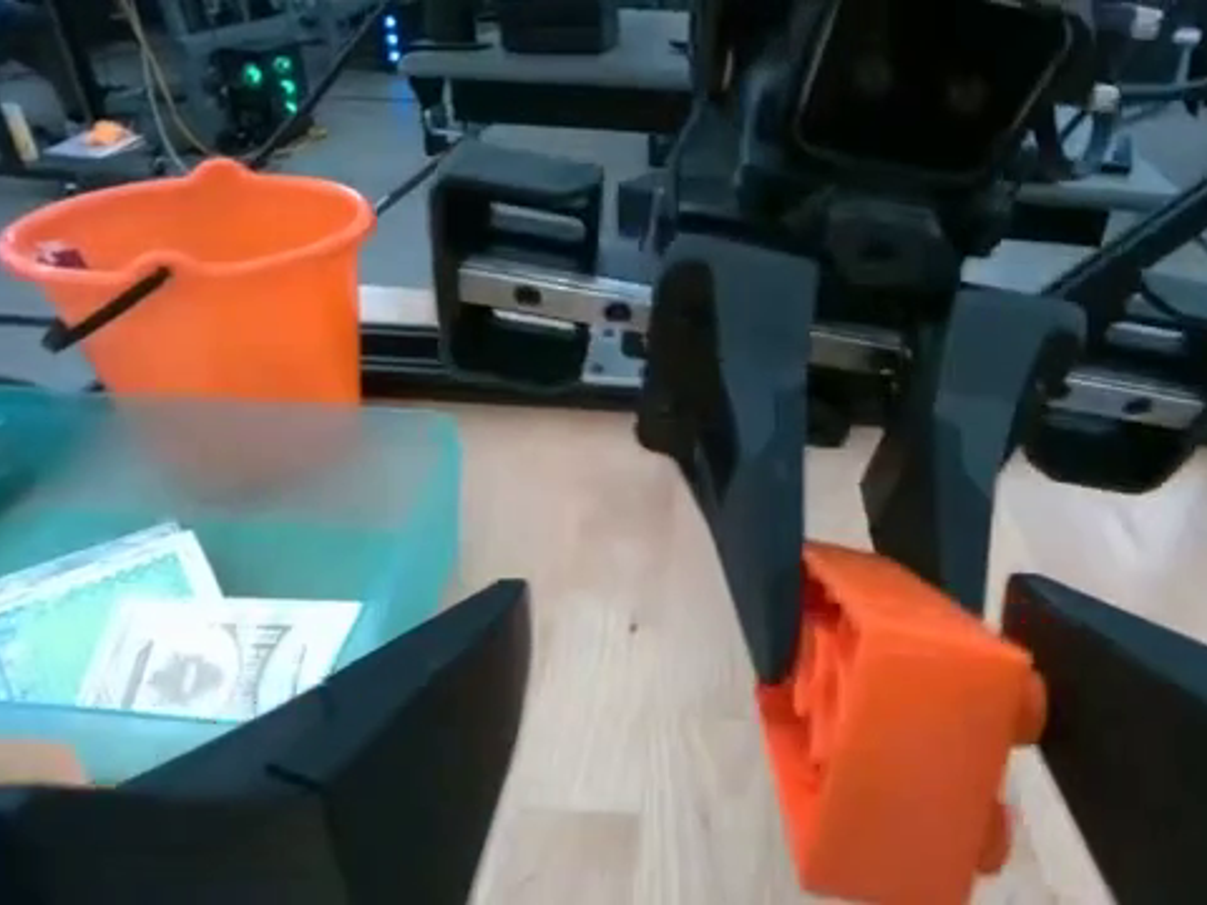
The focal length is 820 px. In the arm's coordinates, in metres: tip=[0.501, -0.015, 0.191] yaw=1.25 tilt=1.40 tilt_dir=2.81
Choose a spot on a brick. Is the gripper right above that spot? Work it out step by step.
Brick: pixel (896, 717)
Where the gripper would land: (749, 713)
Gap right in the image ~ 0.013 m
Gap up in the image ~ -0.023 m
Image right, in the arm's axes = (cos(yaw), sin(yaw)) = (cos(1.25), sin(1.25)) = (0.315, 0.949)
Image up, in the arm's axes = (-sin(yaw), cos(yaw)) = (-0.949, 0.315)
Move = gap right * image right + gap up * image up = 0.013 * (0.315, 0.949) + (-0.023) * (-0.949, 0.315) = (0.026, 0.005) m
Goal = tip + move = (0.501, -0.015) + (0.026, 0.005) = (0.527, -0.010) m
Distance to move = sqrt(0.026**2 + 0.005**2) = 0.026 m
Lined up (within 0.02 m)? 0.026 >= 0.02, so no
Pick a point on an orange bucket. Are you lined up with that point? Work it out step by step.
Orange bucket: pixel (192, 277)
Where the gripper would land: (749, 713)
Gap right in the image ~ -0.224 m
Gap up in the image ~ 0.261 m
Image right, in the arm's axes = (cos(yaw), sin(yaw)) = (cos(1.25), sin(1.25)) = (0.315, 0.949)
Image up, in the arm's axes = (-sin(yaw), cos(yaw)) = (-0.949, 0.315)
Move = gap right * image right + gap up * image up = -0.224 * (0.315, 0.949) + 0.261 * (-0.949, 0.315) = (-0.318, -0.130) m
Goal = tip + move = (0.501, -0.015) + (-0.318, -0.130) = (0.183, -0.145) m
Distance to move = sqrt((-0.318)**2 + (-0.130)**2) = 0.344 m
Lined up (within 0.02 m)? 0.344 >= 0.02, so no
